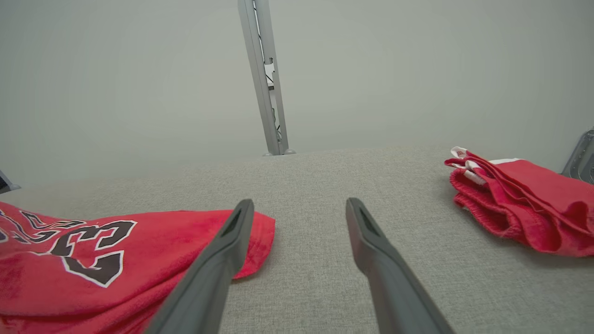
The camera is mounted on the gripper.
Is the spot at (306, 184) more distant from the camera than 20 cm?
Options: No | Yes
Yes
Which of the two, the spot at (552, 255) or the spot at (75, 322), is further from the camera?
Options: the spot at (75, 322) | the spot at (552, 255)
the spot at (552, 255)
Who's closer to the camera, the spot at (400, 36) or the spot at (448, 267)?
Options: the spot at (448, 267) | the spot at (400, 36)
the spot at (448, 267)
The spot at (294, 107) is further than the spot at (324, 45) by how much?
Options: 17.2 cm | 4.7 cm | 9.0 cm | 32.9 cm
9.0 cm
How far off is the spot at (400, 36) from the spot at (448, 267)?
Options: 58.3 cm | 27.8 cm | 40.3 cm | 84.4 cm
58.3 cm
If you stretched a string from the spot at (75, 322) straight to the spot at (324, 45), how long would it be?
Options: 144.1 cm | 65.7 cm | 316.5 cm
65.7 cm
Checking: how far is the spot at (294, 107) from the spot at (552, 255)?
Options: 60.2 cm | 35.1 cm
60.2 cm
